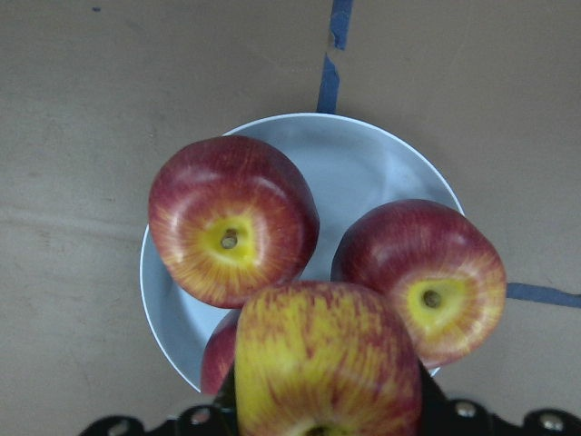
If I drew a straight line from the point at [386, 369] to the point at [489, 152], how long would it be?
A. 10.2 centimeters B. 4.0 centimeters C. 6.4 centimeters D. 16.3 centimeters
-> D
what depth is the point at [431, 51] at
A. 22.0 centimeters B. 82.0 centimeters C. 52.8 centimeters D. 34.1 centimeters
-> A
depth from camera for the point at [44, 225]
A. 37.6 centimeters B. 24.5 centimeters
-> B
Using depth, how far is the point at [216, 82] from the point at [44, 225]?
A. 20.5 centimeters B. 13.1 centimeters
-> B
